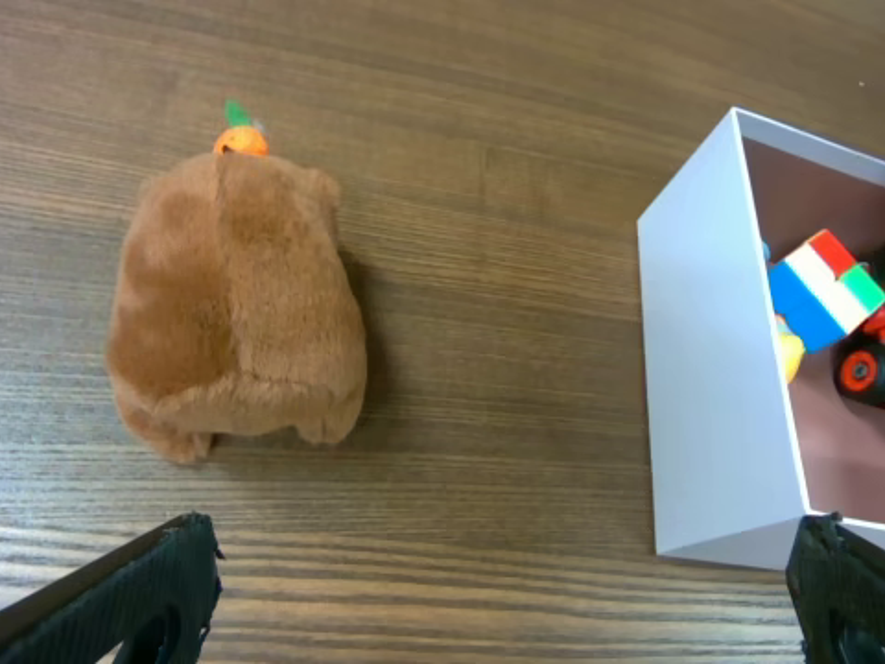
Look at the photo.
Is the claim 'the brown plush toy at (236, 343) is not on the left side of the photo' correct?
=> no
If the brown plush toy at (236, 343) slid sideways at a constant speed, which way, left or right, would get it out of the photo later?
=> right
